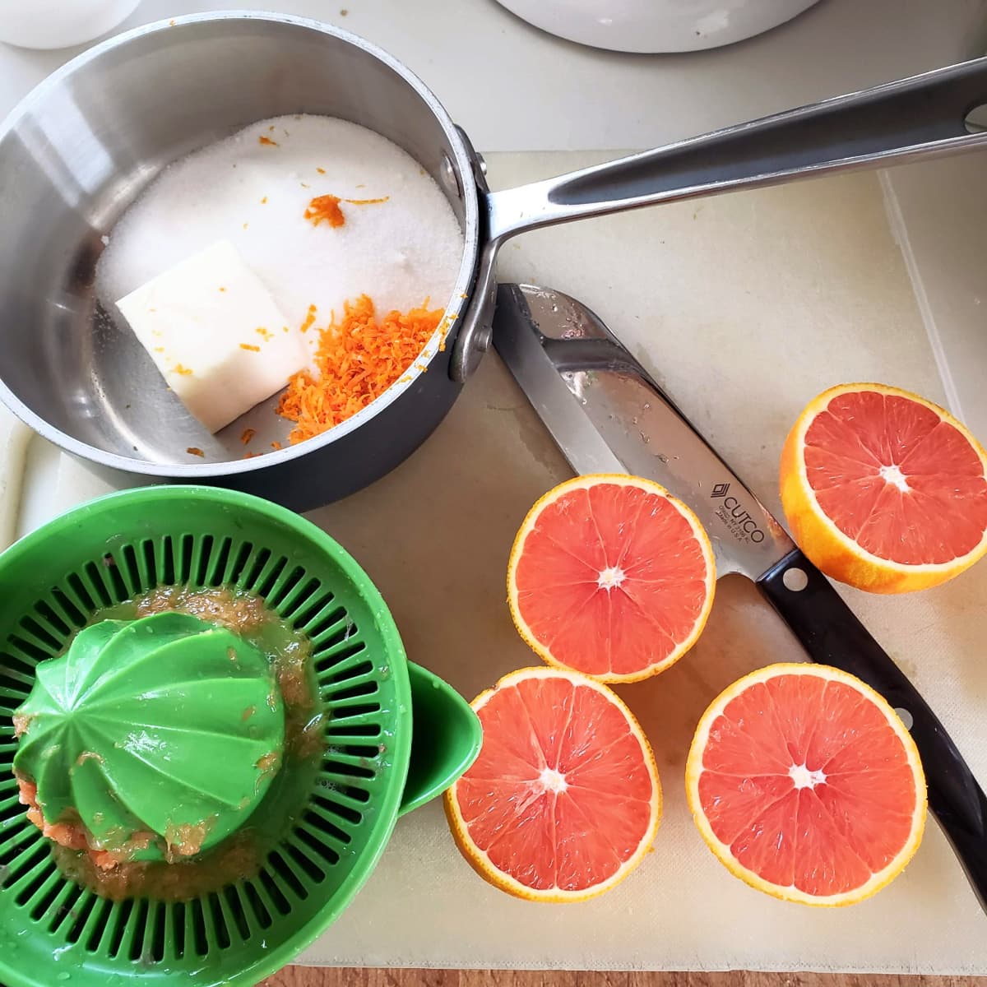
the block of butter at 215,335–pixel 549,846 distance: 20 centimetres
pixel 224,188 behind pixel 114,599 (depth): 10 centimetres
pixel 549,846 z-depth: 44 centimetres
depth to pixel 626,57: 53 centimetres
